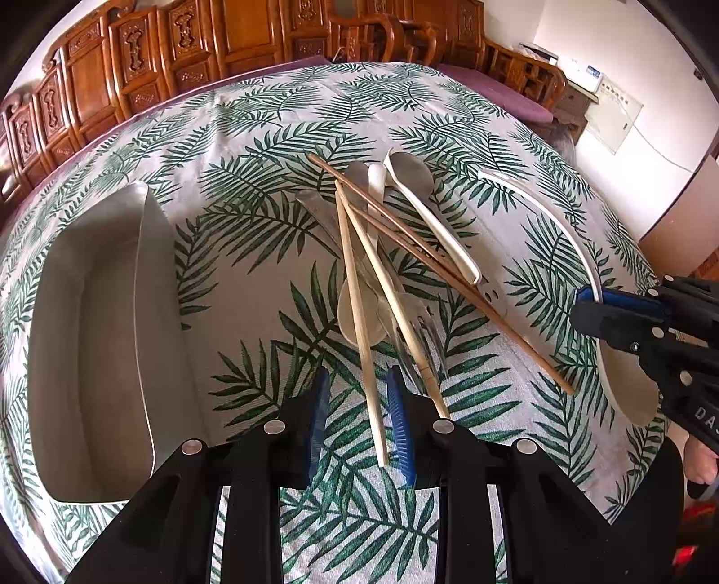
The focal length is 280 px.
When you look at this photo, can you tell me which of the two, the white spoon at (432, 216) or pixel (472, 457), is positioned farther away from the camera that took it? the white spoon at (432, 216)
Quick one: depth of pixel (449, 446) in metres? 0.069 m
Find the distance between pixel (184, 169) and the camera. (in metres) 0.230 m
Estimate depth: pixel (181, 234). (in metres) 0.188 m
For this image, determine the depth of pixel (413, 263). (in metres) 0.185 m
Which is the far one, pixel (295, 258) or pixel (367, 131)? pixel (367, 131)
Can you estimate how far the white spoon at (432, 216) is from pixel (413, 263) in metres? 0.041 m
